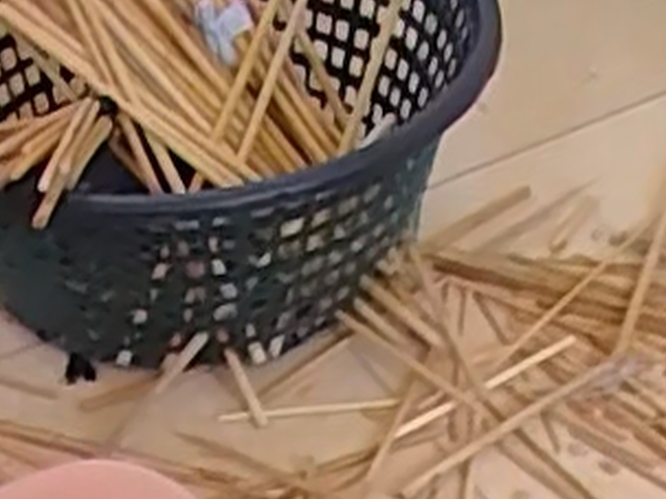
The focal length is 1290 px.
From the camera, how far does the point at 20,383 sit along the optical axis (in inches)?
42.08

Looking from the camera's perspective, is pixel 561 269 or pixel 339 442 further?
pixel 561 269

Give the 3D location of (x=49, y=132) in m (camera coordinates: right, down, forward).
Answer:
(-0.213, -0.088, 0.958)

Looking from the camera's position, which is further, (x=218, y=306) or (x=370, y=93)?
(x=370, y=93)

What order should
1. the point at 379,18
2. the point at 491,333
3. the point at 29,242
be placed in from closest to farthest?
1. the point at 29,242
2. the point at 491,333
3. the point at 379,18

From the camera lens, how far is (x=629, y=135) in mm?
1370

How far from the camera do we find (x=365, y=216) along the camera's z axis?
1005 mm

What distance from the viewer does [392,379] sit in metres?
1.055

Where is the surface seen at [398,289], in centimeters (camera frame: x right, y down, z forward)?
(5.6, 3.4, 112.8)

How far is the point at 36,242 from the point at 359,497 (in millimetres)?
312

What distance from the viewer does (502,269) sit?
1.167m

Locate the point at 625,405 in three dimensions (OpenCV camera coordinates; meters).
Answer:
(0.227, 0.122, 1.037)

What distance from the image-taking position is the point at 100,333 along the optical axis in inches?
41.50

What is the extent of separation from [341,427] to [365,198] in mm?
190

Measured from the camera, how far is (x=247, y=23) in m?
1.195

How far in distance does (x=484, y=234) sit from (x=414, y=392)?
9.00 inches

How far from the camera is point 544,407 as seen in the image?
1027 mm

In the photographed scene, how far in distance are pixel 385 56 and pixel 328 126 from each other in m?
0.106

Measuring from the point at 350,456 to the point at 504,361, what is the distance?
0.155 m

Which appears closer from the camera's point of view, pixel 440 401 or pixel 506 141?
pixel 440 401

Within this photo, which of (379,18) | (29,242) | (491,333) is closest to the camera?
(29,242)

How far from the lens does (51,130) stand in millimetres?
959

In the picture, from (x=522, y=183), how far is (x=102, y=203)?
561mm
